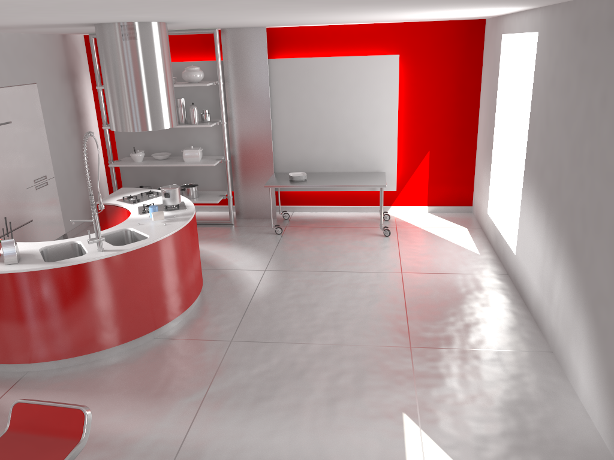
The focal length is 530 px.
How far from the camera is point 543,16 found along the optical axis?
4.50m

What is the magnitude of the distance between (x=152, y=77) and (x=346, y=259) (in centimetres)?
286

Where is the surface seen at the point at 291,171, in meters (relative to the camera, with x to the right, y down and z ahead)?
(-0.22, -0.83, 7.48)

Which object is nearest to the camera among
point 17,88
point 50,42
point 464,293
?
point 464,293

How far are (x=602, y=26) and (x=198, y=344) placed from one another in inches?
148

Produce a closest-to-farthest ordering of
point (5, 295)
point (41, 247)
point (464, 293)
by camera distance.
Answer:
1. point (5, 295)
2. point (41, 247)
3. point (464, 293)

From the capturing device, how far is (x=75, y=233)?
7.31m

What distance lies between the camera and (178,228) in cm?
467

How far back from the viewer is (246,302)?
17.0 feet

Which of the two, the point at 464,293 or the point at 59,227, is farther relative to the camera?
the point at 59,227

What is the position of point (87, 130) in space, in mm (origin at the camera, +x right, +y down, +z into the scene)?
(-3146, -1429, 7612)

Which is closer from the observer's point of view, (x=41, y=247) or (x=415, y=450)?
(x=415, y=450)

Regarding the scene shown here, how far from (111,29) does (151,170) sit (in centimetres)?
325

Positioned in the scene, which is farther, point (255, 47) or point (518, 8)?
point (255, 47)

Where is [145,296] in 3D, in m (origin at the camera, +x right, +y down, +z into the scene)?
(-1.34, 0.55, 4.41)

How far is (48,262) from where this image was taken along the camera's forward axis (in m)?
3.99

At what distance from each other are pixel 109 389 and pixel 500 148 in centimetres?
498

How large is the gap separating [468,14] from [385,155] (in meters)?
2.21

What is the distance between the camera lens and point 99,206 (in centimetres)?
417

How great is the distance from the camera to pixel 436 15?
5.37m

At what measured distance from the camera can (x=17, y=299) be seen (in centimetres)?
395

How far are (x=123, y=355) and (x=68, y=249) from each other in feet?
3.27

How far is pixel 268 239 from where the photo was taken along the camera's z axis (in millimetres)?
6864
